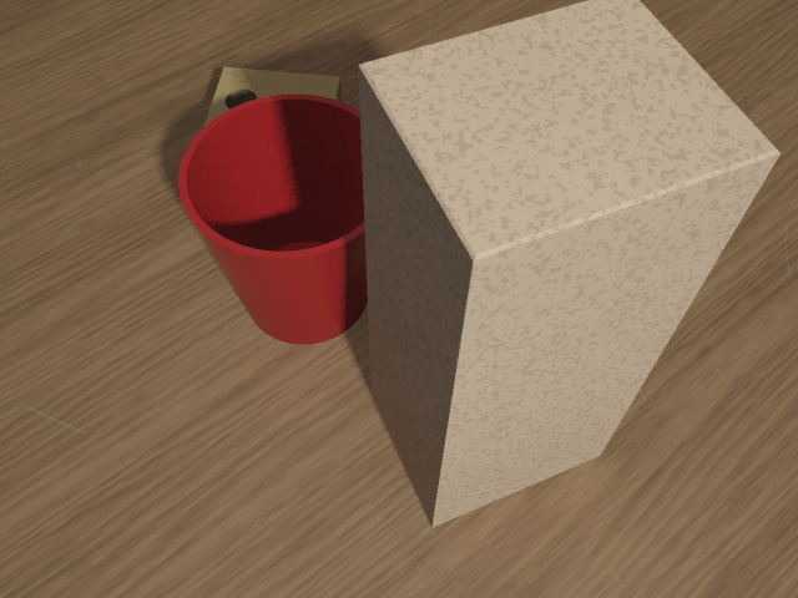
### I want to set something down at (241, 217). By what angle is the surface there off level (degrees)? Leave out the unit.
81

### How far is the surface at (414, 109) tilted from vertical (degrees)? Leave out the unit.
90

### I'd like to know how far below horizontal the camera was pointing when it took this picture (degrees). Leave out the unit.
57

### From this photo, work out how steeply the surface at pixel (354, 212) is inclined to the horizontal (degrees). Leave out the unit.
81

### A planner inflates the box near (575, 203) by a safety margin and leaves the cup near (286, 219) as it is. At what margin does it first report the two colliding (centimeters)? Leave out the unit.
2.0

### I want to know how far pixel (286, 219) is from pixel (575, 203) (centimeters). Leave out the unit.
22.0

